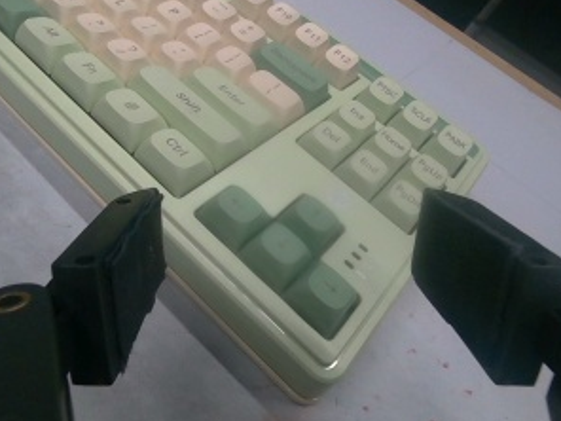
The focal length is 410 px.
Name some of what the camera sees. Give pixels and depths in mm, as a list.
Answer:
- keyboard [186,82]: 163 mm

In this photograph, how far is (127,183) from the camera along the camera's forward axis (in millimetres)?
133

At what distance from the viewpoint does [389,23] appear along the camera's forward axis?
1.143 ft

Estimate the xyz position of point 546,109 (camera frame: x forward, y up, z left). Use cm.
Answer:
(35.7, 8.6, -22.4)

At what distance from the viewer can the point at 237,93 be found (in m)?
0.165

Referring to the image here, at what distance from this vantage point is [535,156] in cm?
29.6

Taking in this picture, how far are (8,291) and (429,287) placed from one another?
3.38 inches

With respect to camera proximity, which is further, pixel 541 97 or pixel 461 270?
pixel 541 97

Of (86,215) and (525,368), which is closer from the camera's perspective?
(525,368)

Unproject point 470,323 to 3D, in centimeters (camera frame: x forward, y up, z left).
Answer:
(8.5, -2.3, -3.8)

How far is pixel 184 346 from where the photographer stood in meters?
0.128

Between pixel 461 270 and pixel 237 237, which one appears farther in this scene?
pixel 237 237

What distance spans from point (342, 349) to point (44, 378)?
9.1cm

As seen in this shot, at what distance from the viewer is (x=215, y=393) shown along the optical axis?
0.405ft

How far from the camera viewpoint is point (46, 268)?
0.126 metres

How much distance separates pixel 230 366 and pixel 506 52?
5.266ft

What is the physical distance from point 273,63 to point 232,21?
3.3 centimetres

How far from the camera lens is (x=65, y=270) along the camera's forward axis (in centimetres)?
6.5
